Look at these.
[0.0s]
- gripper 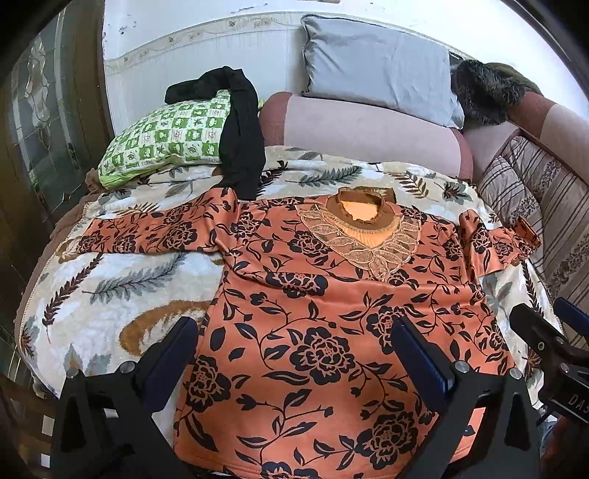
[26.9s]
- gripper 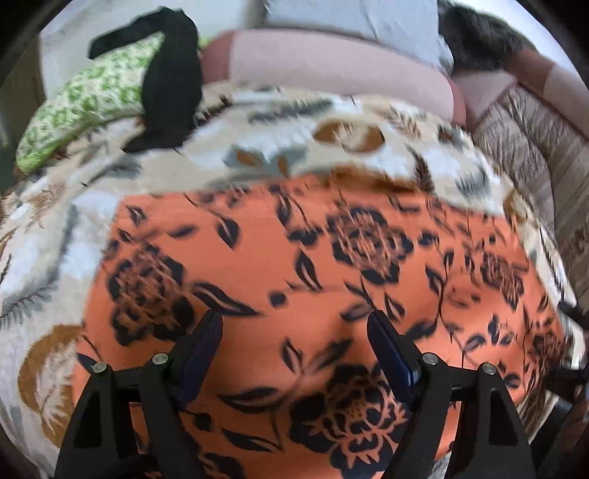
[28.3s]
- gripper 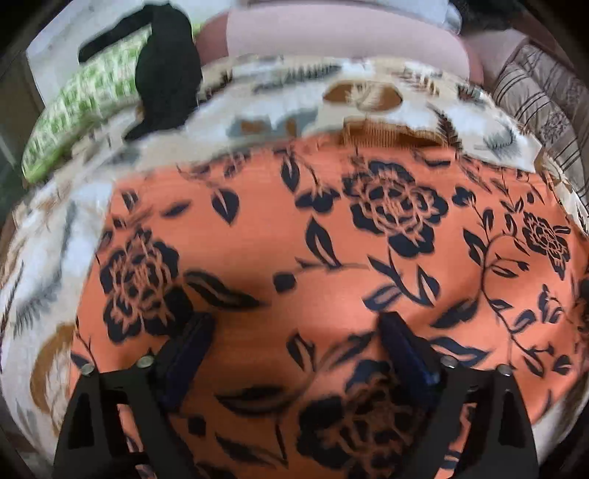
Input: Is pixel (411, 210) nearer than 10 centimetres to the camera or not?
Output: no
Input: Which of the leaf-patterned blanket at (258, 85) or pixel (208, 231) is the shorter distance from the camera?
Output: pixel (208, 231)
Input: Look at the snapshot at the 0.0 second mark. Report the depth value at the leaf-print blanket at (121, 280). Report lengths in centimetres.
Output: 30.7 centimetres
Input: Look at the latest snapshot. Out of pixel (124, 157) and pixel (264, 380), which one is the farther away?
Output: pixel (124, 157)
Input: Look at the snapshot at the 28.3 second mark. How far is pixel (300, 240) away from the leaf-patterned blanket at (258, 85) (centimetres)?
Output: 35.3 centimetres
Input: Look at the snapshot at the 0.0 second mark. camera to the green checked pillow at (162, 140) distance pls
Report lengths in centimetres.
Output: 46.7 centimetres
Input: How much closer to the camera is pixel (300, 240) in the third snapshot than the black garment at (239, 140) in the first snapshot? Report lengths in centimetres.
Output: 39.2 centimetres
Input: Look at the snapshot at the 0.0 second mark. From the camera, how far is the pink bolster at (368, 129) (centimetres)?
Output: 60.2 centimetres
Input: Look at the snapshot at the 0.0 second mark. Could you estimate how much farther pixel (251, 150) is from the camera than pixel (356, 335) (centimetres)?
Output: 27.4 centimetres
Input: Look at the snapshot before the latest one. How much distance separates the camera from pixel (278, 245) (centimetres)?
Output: 16.3 centimetres
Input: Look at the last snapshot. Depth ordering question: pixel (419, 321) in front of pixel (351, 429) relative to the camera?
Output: no
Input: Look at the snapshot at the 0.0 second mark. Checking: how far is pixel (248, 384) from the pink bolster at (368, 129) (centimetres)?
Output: 71.4 centimetres
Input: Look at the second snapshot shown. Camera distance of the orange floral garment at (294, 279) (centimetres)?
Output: 14.9 centimetres
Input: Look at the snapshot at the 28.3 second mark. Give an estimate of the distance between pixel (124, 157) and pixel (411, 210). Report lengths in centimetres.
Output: 31.1 centimetres
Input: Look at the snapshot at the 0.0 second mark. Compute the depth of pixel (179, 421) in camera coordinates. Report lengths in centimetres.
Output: 17.6 centimetres
